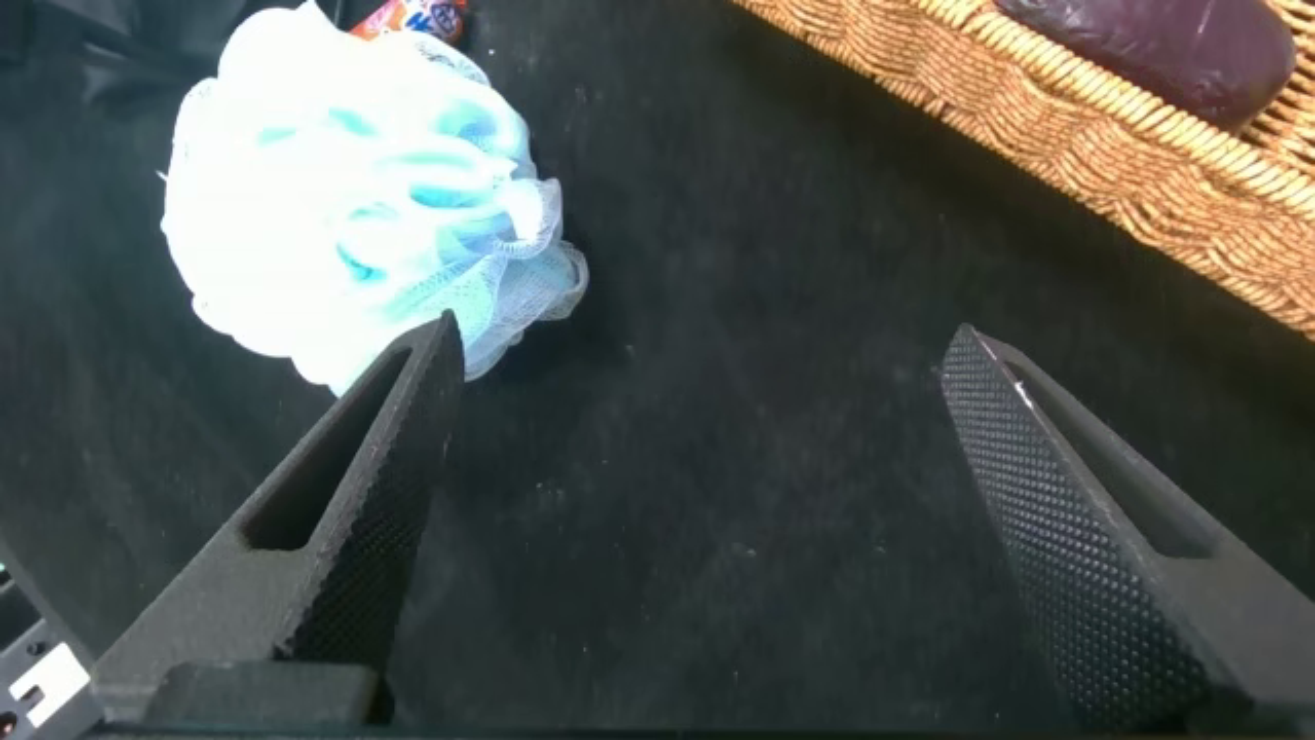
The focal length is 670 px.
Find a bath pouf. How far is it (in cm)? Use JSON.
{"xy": [348, 198], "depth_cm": 20.5}
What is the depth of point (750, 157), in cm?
27.3
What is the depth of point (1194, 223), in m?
0.20
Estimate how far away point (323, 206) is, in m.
0.20
